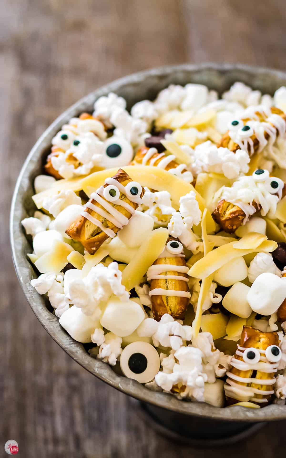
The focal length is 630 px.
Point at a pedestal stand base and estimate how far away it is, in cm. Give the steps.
Pixel: (194, 427)
Edge pixels: (138, 413), (255, 434)
Apparent size = √((255 − 138)² + (434 − 413)²) = 119 px
True size ≈ 6.0 cm
Distance from the camera = focal length × true size / apparent size = 630 × 6.0 / 119 = 31.8 cm
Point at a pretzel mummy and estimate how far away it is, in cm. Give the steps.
Pixel: (107, 211)
Edge pixels: (80, 242), (132, 181)
Apparent size = √((132 − 80)² + (242 − 181)²) = 80 px
True size ≈ 2.9 cm
Distance from the camera = focal length × true size / apparent size = 630 × 2.9 / 80 = 22.8 cm
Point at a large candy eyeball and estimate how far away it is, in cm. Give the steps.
Pixel: (140, 361)
Edge pixels: (129, 344), (152, 379)
Apparent size = √((152 − 129)² + (379 − 344)²) = 42 px
True size ≈ 1.5 cm
Distance from the camera = focal length × true size / apparent size = 630 × 1.5 / 42 = 22.5 cm
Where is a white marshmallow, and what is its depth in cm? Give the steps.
Pixel: (122, 316)
Edge pixels: (100, 318), (144, 314)
Apparent size = √((144 − 100)² + (318 − 314)²) = 44 px
True size ≈ 1.6 cm
Distance from the camera = focal length × true size / apparent size = 630 × 1.6 / 44 = 22.9 cm
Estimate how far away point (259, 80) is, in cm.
31.5
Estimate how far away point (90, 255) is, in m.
0.239
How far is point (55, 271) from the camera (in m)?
0.247
